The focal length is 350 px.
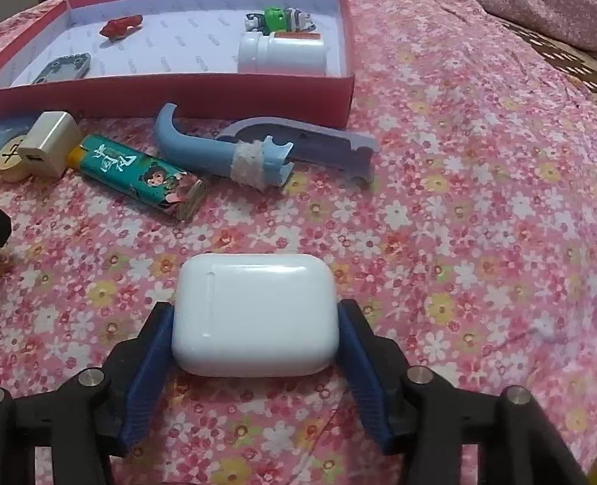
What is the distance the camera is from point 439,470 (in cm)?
5.3

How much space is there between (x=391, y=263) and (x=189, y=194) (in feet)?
0.29

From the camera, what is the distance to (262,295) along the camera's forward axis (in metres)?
0.11

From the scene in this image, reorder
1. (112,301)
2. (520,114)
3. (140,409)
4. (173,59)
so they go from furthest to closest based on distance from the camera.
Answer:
1. (173,59)
2. (520,114)
3. (112,301)
4. (140,409)

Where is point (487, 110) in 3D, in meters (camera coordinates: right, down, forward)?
(0.113, -0.074, 0.175)

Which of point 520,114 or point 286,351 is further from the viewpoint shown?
point 520,114

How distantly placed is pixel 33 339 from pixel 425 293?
6.32 inches

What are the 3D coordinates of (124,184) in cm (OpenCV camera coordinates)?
(-7.8, -2.6, 14.4)

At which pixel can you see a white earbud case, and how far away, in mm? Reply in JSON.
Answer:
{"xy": [255, 313], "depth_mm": 107}

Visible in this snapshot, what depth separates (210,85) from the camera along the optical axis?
0.516 feet

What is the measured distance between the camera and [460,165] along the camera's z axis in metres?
0.16

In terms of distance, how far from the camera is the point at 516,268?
131 mm

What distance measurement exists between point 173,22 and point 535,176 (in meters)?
0.29

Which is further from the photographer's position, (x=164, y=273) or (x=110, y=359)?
(x=164, y=273)

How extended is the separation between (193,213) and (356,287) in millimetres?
76

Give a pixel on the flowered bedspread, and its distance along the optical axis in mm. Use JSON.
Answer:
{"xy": [457, 189], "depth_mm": 156}

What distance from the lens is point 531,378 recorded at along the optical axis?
0.11 metres

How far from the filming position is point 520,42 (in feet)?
1.02

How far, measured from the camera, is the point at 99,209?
0.481ft
